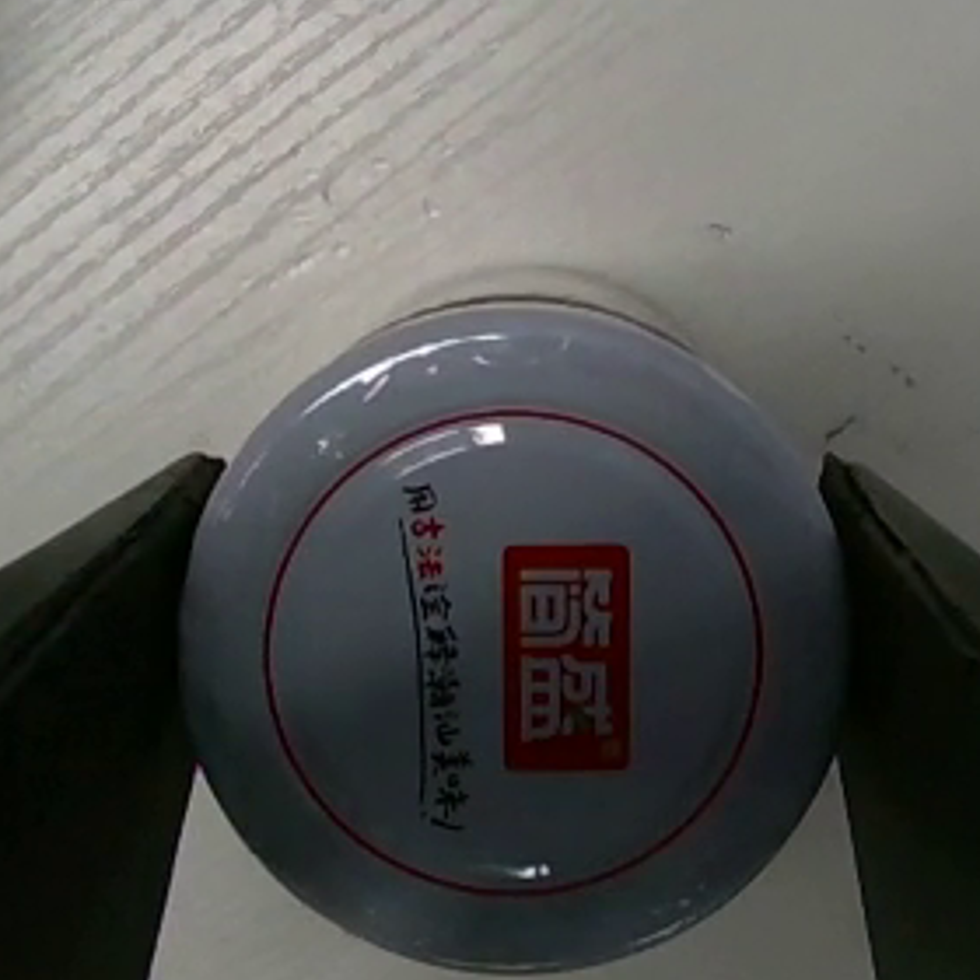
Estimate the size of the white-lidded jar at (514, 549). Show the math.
Real size ≈ 5.9 cm
Endpoints: (514, 299), (514, 967)
Size in the image = 967 - 299 = 668 px
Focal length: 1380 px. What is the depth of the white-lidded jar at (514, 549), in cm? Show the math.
Depth = focal length * real size / size in the image = 1380 * 5.9 / 668 = 12.2 cm
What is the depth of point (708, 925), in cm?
22.1
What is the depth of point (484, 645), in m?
0.117
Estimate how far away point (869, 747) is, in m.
0.121
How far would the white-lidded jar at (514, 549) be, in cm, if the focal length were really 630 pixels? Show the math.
Depth = focal length * real size / size in the image = 630 * 5.9 / 668 = 5.6 cm
